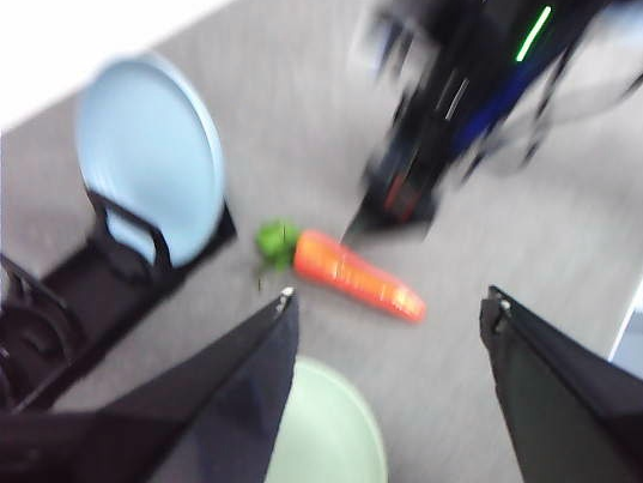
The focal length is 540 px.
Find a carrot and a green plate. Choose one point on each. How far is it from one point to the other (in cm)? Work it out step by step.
Carrot: at (323, 261), depth: about 52.2 cm
Green plate: at (328, 440), depth: about 43.6 cm
Difference across the image: about 13.3 cm
Depth difference = 52.2 - 43.6 = 8.6 cm
Straight-line distance = sqrt(difference across the image^2 + depth difference^2) = sqrt(13.3^2 + 8.6^2) = 15.8 cm
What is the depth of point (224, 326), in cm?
51.4
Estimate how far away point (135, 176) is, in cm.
56.7
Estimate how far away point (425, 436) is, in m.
0.44
